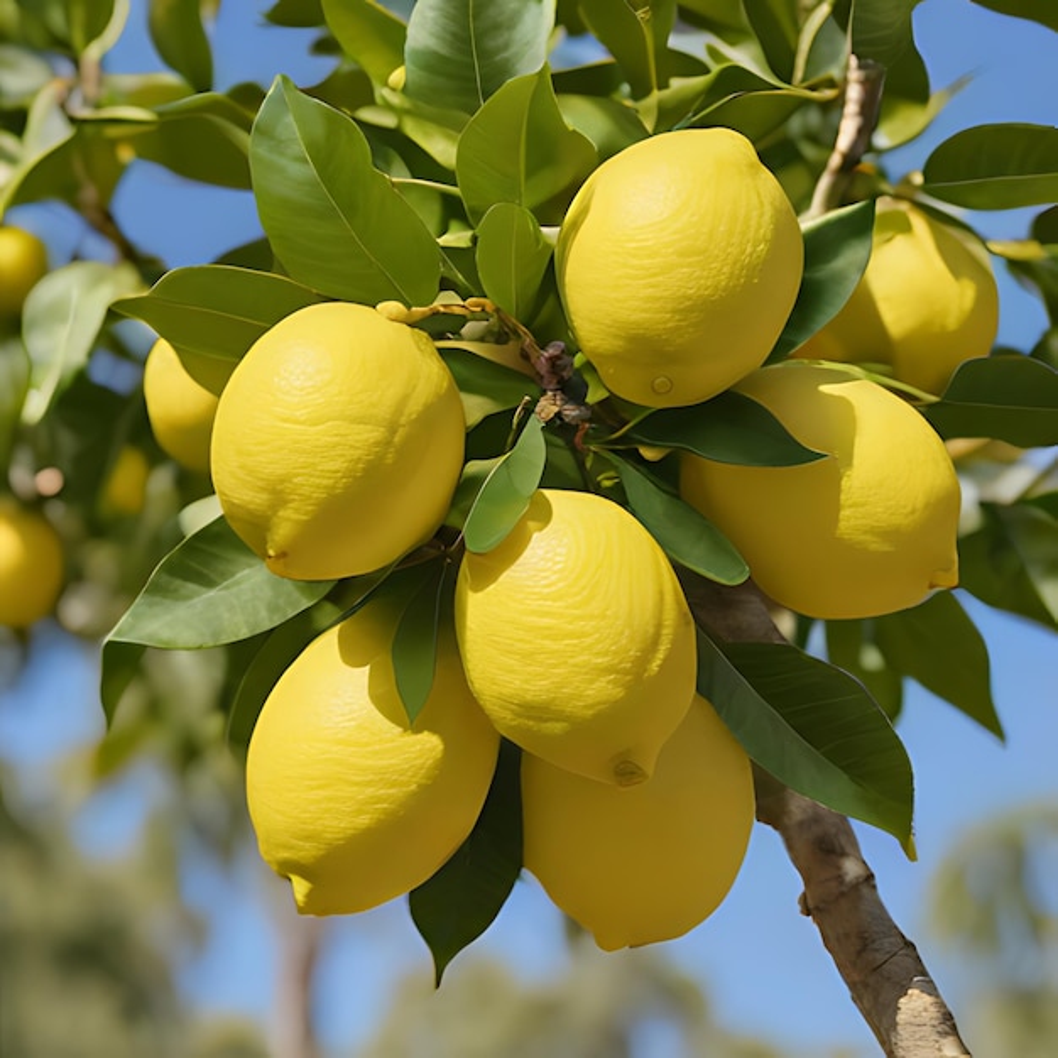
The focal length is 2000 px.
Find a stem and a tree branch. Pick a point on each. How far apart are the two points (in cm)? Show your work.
Stem: pixel (850, 132), depth ≈ 64.7 cm
Tree branch: pixel (837, 874), depth ≈ 58.1 cm
Difference across the image ≈ 22.9 cm
Depth difference = 64.7 − 58.1 = 6.6 cm
Total distance = √(difference across the image² + depth difference²) = √(22.9² + 6.6²) = 23.8 cm
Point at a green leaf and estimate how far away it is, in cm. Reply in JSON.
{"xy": [474, 871], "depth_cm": 57.2}
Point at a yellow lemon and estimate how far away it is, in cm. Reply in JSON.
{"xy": [365, 771], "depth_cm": 50.8}
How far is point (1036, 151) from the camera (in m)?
0.63
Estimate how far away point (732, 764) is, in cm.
54.5
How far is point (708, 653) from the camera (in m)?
0.56
